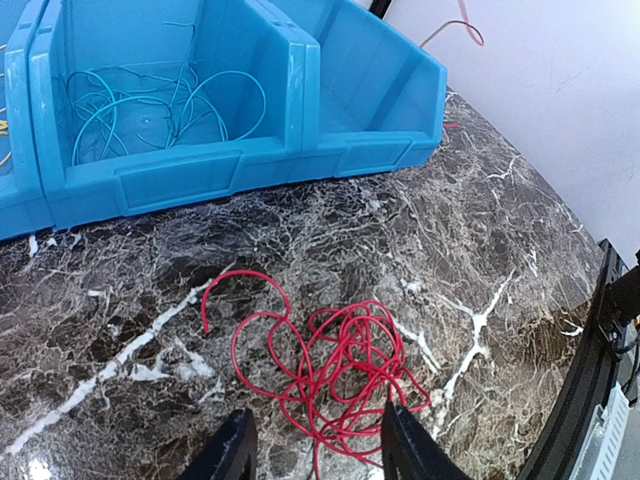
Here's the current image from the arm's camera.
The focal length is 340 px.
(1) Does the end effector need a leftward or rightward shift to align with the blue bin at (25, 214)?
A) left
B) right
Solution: A
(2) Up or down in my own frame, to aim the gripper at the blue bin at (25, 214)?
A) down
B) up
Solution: B
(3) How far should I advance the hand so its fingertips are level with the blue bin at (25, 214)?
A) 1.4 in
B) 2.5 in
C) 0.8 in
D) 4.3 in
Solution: B
